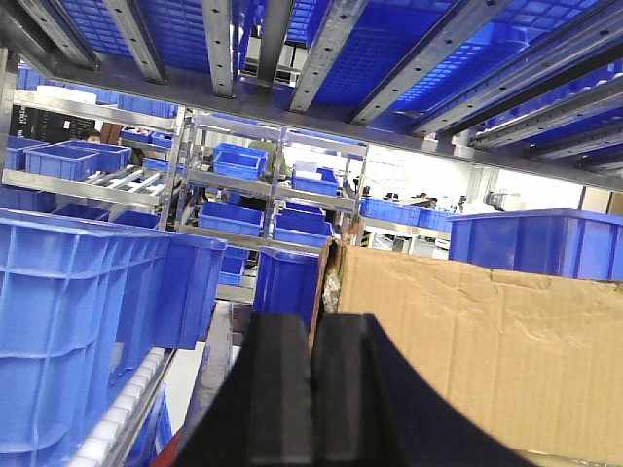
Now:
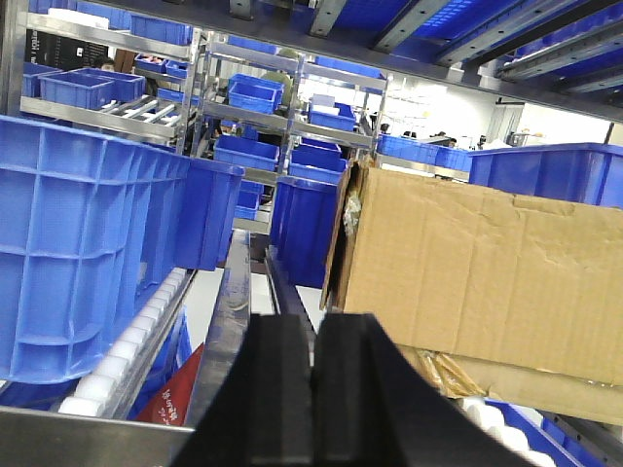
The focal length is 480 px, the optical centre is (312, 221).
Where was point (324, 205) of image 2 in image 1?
[306, 276]
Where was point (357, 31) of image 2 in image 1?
[335, 106]
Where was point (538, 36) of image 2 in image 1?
[506, 109]
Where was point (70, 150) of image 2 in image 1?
[41, 246]
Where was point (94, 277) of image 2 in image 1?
[63, 375]
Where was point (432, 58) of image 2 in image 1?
[407, 130]
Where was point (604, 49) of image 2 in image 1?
[568, 119]
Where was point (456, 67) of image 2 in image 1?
[430, 138]
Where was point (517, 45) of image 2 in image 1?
[487, 117]
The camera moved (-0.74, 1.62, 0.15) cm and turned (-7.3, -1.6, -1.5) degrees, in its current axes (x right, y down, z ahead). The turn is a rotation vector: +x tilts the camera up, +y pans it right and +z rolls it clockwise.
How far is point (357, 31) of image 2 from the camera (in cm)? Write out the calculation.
In image 1: (335, 106)
Lens distortion: small
Without the rotation = (335, 106) rotated by (7.3, 1.6, 1.5) degrees = (354, 40)
Shift in y = 40 - 31 = 9 px, too small to triangulate
Estimated depth ~ 102.3 cm
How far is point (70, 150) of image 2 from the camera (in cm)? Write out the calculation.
In image 1: (41, 246)
Lens distortion: small
Without the rotation = (41, 246) rotated by (7.3, 1.6, 1.5) degrees = (58, 178)
Shift in y = 178 - 150 = 28 px
Pixels from centre = 178 - 221 = -43 px
Depth = (focal length * move down - pixels from centre * move ahead) / shift = (480 * 1.62 - (-43) * 0.15) / 28 = (777.6 - (-6.45)) / 28 = 784.05 / 28 = 28.0 cm
